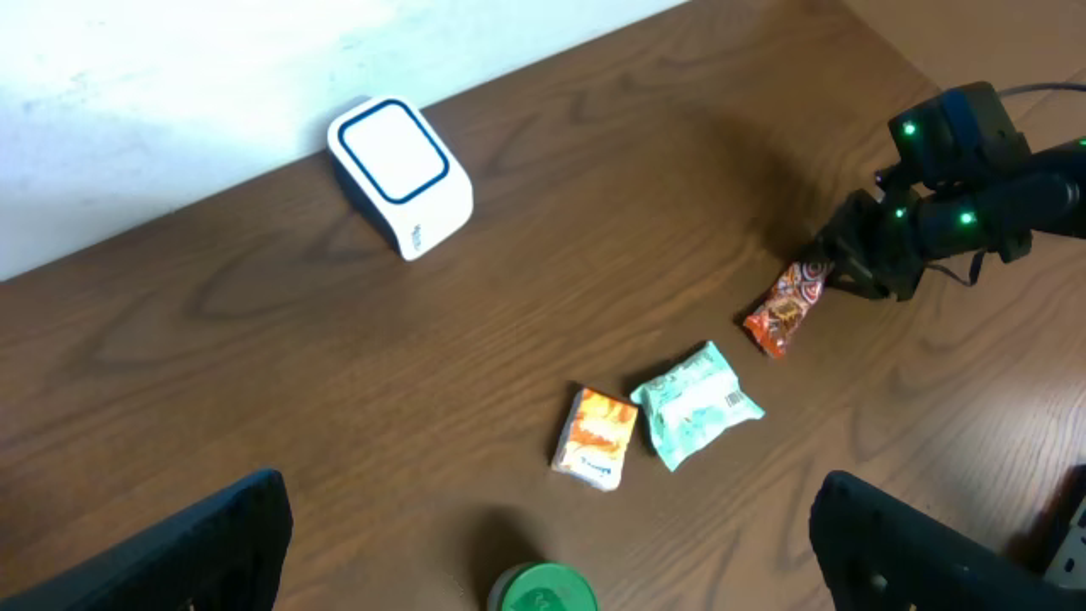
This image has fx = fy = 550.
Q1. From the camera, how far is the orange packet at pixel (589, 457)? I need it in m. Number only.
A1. 0.455

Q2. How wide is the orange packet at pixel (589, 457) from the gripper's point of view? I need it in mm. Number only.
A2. 53

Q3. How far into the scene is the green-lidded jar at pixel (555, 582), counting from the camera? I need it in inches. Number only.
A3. 14.2

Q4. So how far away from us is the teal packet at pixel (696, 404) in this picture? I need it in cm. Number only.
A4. 50.1

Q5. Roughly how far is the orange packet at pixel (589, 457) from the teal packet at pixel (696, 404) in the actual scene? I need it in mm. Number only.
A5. 116

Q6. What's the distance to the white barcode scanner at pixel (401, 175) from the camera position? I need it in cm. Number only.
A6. 48.3

